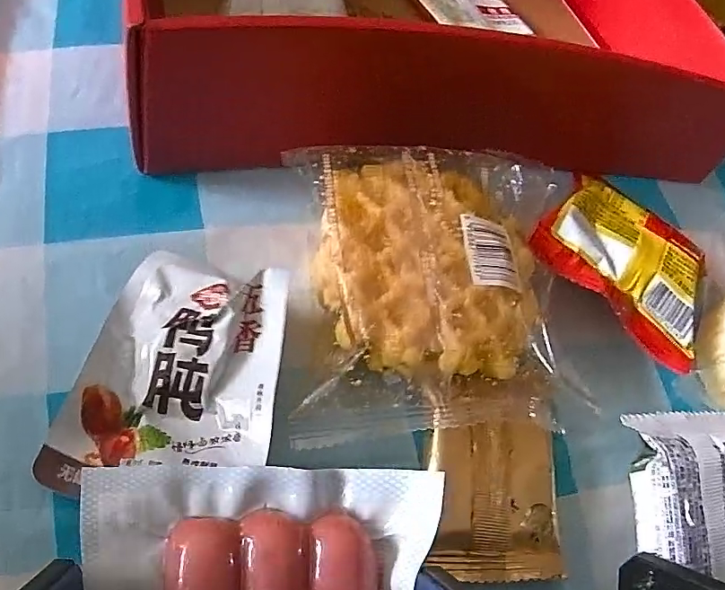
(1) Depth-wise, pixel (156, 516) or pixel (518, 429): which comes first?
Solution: pixel (156, 516)
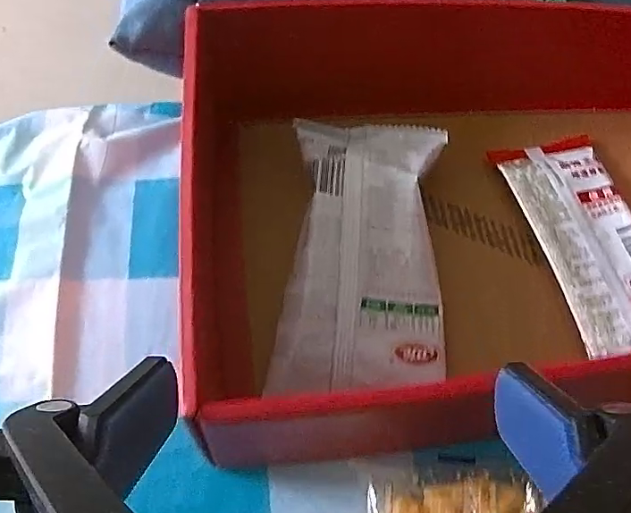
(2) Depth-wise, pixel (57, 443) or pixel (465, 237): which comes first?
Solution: pixel (57, 443)
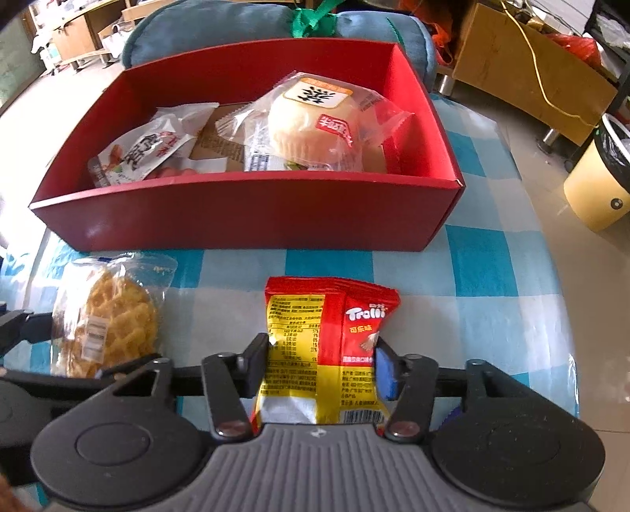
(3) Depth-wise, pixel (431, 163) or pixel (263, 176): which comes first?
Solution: pixel (263, 176)
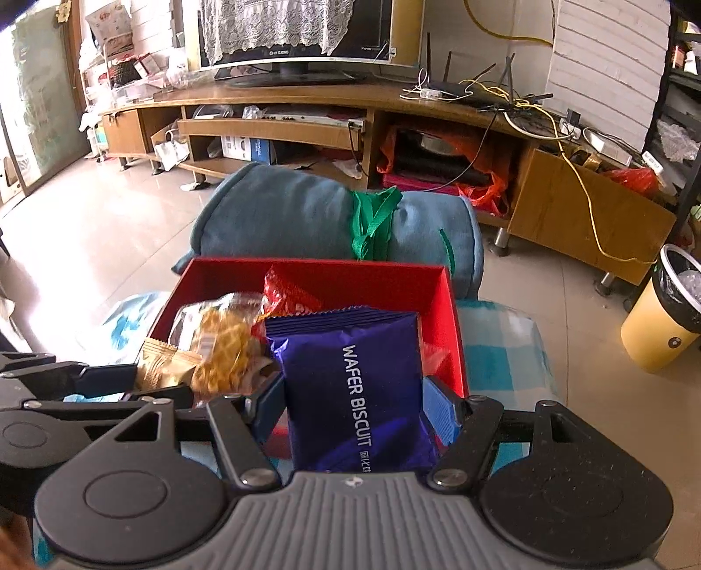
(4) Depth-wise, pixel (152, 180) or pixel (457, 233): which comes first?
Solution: pixel (457, 233)
